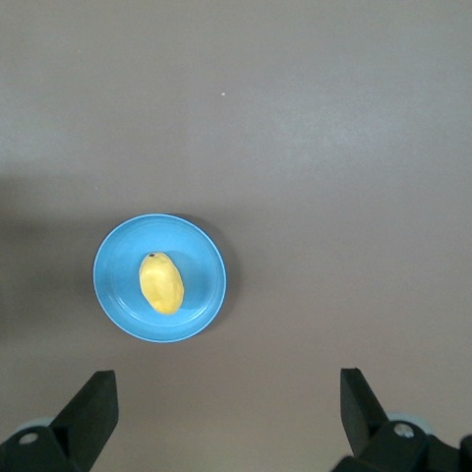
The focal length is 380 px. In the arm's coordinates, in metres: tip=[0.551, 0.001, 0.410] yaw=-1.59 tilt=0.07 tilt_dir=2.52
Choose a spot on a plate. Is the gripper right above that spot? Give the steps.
Plate: pixel (144, 235)
Spot straight below the gripper: (254, 231)
Offset right in the picture ≈ -0.163 m
Offset up in the picture ≈ -0.004 m
Picture right, in the arm's axes = (cos(yaw), sin(yaw)) = (cos(-1.59), sin(-1.59)) = (-0.019, -1.000)
Picture up, in the arm's axes = (-sin(yaw), cos(yaw)) = (1.000, -0.019)
Move = offset right × picture right + offset up × picture up = -0.163 × (-0.019, -1.000) + (-0.004) × (1.000, -0.019) = (-0.001, 0.163) m
Goal = tip + move = (0.551, 0.001) + (-0.001, 0.163) = (0.550, 0.164) m
Distance to move = √((-0.001)² + 0.163²) = 0.163 m
Lined up (within 0.02 m)? 0.163 ≥ 0.02, so no
